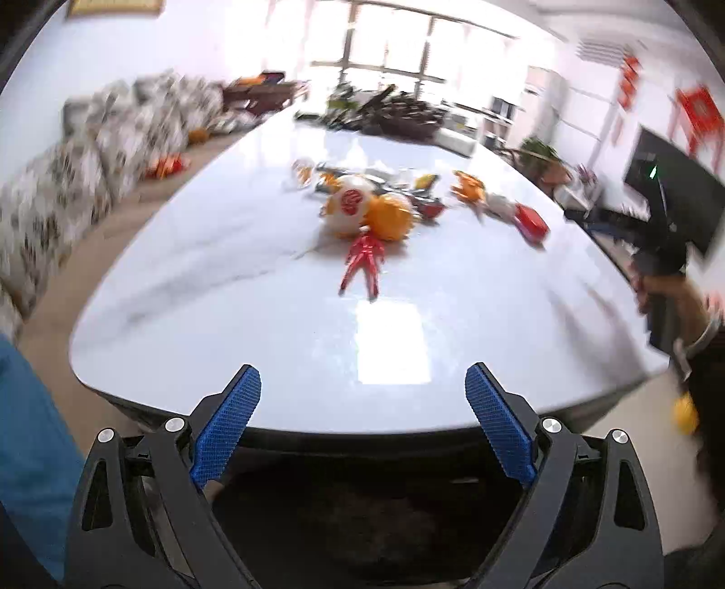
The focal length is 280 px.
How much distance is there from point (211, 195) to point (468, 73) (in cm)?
517.7

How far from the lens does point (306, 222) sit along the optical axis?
0.304m

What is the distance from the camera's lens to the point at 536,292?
0.275m

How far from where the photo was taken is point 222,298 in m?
0.207

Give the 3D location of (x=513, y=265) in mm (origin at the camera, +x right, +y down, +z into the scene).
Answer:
(181, -34, 307)

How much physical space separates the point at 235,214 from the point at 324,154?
276mm

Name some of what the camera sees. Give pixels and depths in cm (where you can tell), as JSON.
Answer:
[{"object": "red emblem", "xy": [349, 206], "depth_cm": 25.0}, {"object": "glossy white marble-look desk", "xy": [227, 254], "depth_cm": 24.7}, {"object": "orange round ball", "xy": [391, 216], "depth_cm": 26.5}, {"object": "patterned grey-and-white sofa", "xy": [91, 150]}, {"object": "flat red packet", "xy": [531, 222], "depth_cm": 35.1}]

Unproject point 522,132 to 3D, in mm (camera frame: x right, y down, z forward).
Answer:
(2075, -2134, 2813)

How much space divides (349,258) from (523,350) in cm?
18.1

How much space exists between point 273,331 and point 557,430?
182 mm

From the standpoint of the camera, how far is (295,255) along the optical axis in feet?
0.846

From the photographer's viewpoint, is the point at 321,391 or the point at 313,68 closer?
the point at 321,391

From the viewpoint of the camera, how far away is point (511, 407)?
0.077 meters

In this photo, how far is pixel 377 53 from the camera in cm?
339.2

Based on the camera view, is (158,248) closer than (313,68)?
Yes

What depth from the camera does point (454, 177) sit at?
1.668ft

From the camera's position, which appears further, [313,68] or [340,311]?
[313,68]

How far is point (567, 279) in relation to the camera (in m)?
0.313
